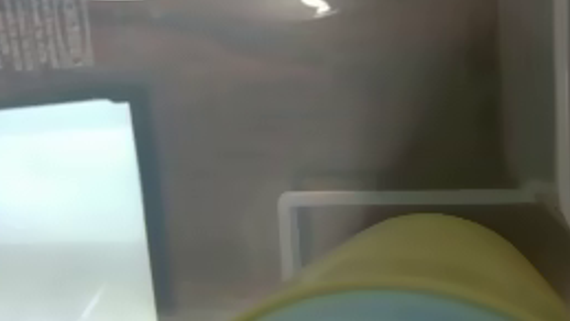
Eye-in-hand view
camera-to-pixel <377, 216> distance:
189 mm
straight-line distance pixel <102, 146> to pixel <141, 223>:
25 mm
dist pixel <97, 236> to pixel <377, 216>:
85 mm
pixel <353, 115> camera depth:
187 mm
pixel <102, 146> camera distance:
209 mm
lens-to-pixel <353, 14> distance:
184 mm
pixel <282, 91> range from camera:
192 mm
